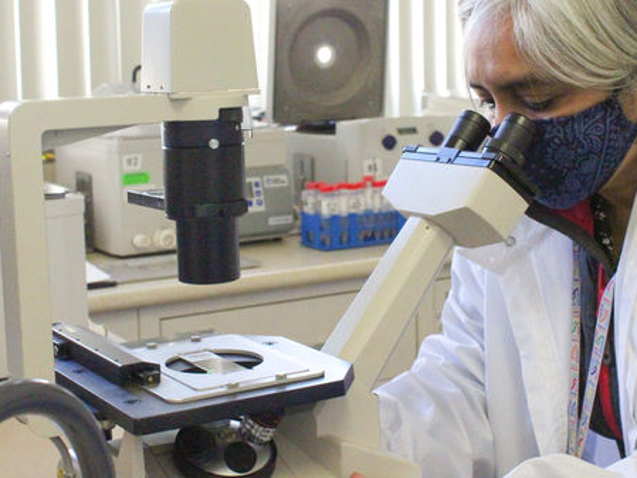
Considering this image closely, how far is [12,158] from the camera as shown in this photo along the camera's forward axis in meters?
0.88

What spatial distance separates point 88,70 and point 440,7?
4.01ft

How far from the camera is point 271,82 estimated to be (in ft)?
9.25

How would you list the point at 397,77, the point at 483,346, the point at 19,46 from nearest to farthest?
1. the point at 483,346
2. the point at 19,46
3. the point at 397,77

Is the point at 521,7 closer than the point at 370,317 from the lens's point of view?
No

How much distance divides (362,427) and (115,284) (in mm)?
1299

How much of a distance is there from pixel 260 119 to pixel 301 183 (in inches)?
8.2

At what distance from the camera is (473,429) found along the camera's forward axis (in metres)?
1.43

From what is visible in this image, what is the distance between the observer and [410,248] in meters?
1.02

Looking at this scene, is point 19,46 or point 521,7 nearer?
point 521,7

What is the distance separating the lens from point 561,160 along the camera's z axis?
127 cm

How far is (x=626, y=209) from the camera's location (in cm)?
140

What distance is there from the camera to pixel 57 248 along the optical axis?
1.67 m

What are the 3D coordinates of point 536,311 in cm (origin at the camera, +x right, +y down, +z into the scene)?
(27, 9, 142)

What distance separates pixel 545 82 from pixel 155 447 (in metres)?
0.56

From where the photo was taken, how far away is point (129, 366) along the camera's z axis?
0.94m

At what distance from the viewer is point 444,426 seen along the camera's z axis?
54.9 inches

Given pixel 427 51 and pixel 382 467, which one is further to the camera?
pixel 427 51

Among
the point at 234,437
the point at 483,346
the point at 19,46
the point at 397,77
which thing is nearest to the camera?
the point at 234,437

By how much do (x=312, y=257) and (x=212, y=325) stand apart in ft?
1.08

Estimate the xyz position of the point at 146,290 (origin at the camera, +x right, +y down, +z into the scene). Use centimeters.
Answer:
(-33, 10, 219)

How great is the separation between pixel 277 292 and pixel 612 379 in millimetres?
1073

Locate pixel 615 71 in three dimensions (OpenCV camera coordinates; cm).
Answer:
(31, -18, 120)
